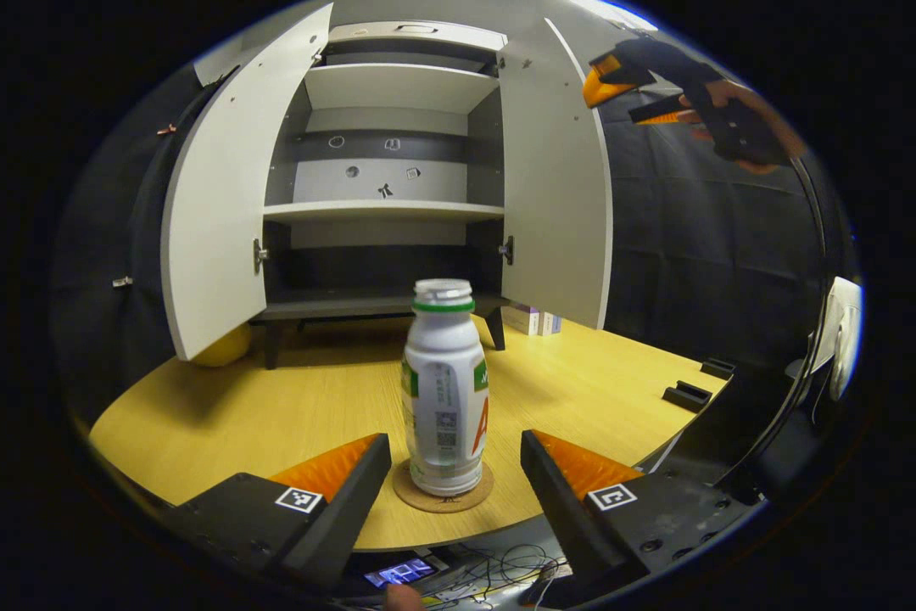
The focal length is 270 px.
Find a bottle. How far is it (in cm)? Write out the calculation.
Position in the image: (444, 390)
Edge pixels: (403, 387), (488, 387)
Apparent size = 488 − 403 = 85 px
Physical size ≈ 5.7 cm
Depth = focal length × physical size / apparent size = 270 × 5.7 / 85 = 18.1 cm
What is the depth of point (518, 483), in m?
0.223
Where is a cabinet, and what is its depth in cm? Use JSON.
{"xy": [394, 182], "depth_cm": 68.7}
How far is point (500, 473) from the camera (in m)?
0.242
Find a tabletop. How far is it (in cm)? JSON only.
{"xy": [268, 407], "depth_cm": 32.4}
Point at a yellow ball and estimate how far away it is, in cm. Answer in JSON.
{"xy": [224, 346], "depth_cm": 40.9}
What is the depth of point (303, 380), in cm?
42.6
